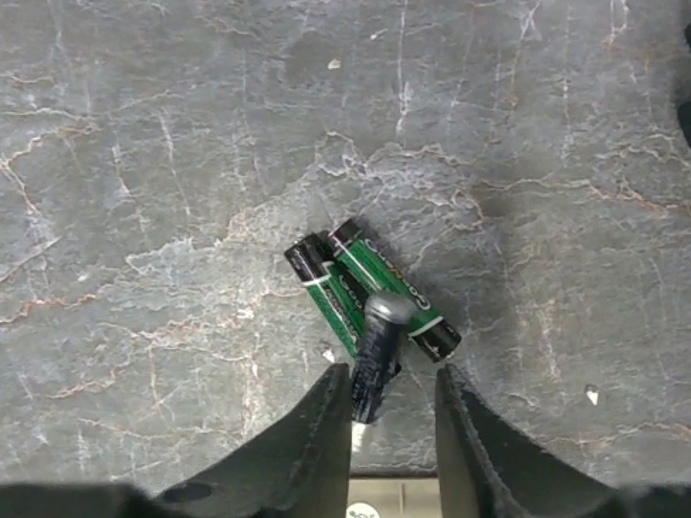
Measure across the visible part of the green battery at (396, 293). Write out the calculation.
True size: about 4.3 cm
Edges: (336, 230), (452, 353)
Size in the image = sqrt((452 - 336)^2 + (353 - 230)^2) = 169 px
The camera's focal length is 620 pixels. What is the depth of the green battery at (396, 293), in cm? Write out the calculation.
Distance = focal length * true size / size in the image = 620 * 4.3 / 169 = 15.8 cm
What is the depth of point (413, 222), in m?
0.159
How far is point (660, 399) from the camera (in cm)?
16.3
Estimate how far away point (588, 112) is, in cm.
14.9
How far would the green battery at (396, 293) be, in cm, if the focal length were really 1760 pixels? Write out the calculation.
Distance = focal length * true size / size in the image = 1760 * 4.3 / 169 = 44.8 cm
